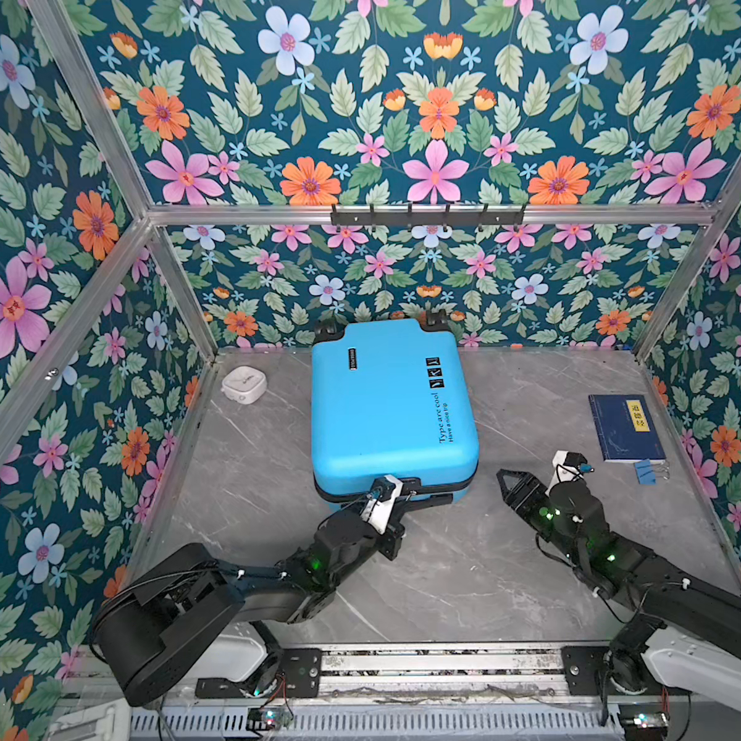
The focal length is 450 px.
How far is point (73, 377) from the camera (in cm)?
77.6
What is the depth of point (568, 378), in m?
1.164
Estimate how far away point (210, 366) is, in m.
1.242
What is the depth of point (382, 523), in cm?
74.3
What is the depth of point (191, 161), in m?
0.865
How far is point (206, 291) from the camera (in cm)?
111.7
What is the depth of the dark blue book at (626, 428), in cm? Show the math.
Edge pixels: (600, 436), (653, 419)
Physical size ≈ 13.2 cm
Apparent size = √((653 - 600)² + (436 - 419)²) = 56 px
Depth = focal length · physical size / apparent size = 450 · 13.2 / 56 = 106.1 cm
